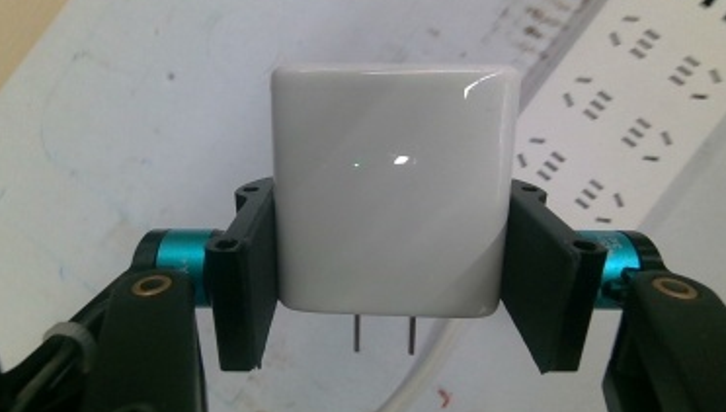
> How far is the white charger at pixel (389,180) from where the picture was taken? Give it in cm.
8.6
